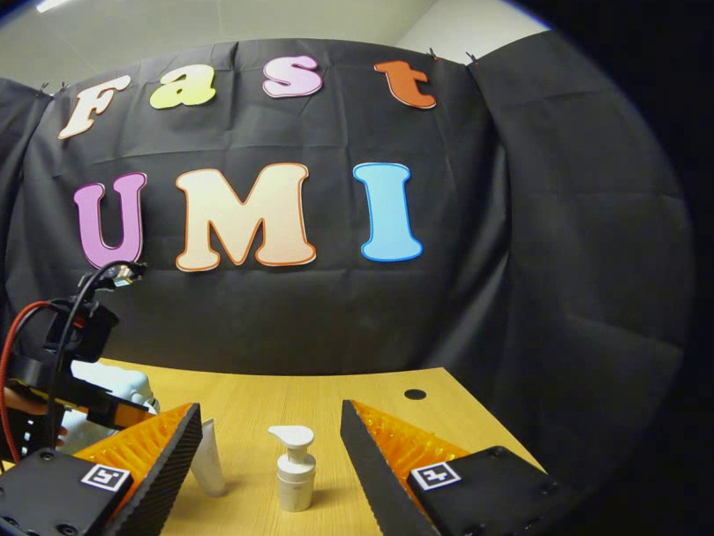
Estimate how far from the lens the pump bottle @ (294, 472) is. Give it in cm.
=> The pump bottle @ (294, 472) is at a depth of 23.4 centimetres.
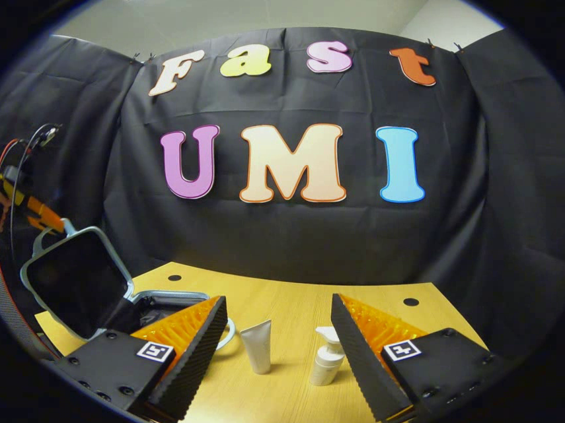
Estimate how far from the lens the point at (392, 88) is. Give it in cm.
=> The point at (392, 88) is at a depth of 62.6 centimetres.
